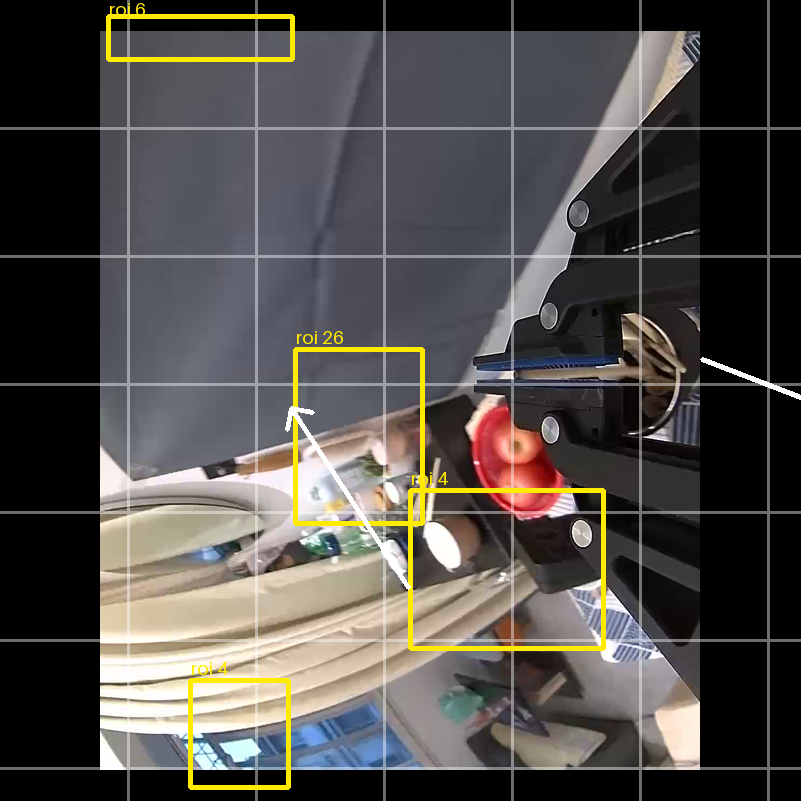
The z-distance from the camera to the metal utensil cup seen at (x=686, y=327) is 20.8 centimeters.
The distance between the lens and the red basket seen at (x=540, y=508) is 45.7 centimeters.
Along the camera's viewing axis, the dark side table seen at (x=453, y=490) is 62.8 centimeters out.
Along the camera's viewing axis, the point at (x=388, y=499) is 78.8 centimeters out.
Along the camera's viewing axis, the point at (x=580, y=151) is 27.6 centimeters out.
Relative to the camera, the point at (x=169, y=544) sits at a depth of 81.1 centimeters.
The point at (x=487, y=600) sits 102.9 centimeters from the camera.
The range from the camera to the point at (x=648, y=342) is 19.7 centimeters.
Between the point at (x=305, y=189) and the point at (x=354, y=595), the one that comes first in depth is the point at (x=305, y=189).
